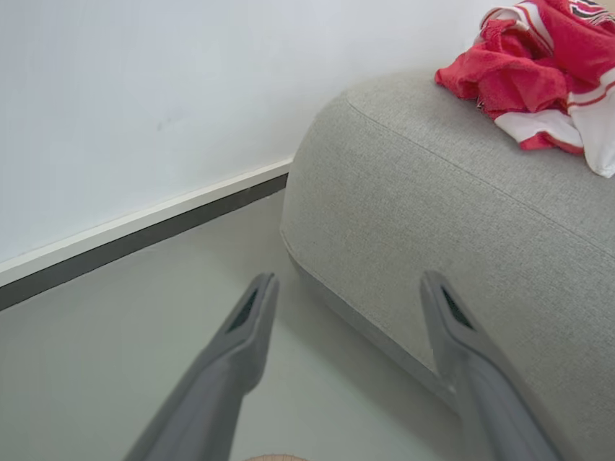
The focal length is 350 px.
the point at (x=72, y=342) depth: 47.0 centimeters
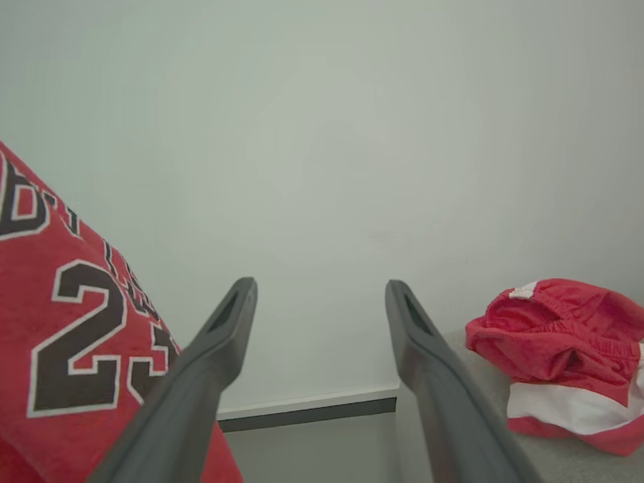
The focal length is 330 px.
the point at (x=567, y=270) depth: 66.7 centimeters
